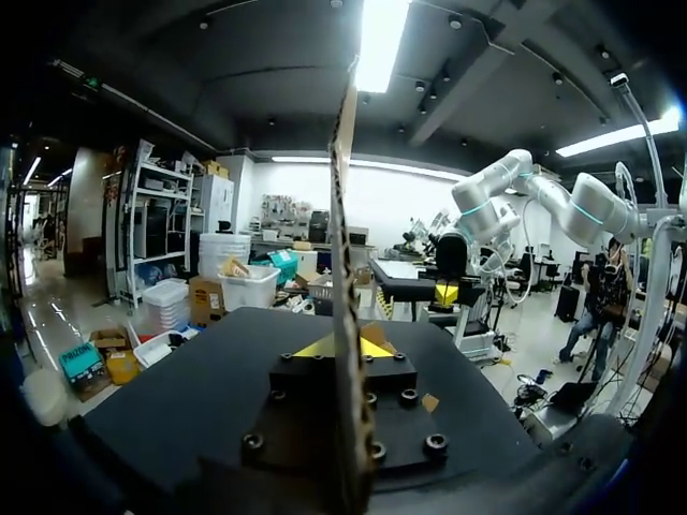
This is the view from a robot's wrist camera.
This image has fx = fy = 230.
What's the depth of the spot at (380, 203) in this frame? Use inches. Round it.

196 in.

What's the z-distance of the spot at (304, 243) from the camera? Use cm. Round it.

411 cm.

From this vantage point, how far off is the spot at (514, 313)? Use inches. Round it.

120 in.

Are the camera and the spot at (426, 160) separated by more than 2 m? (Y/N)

Y.

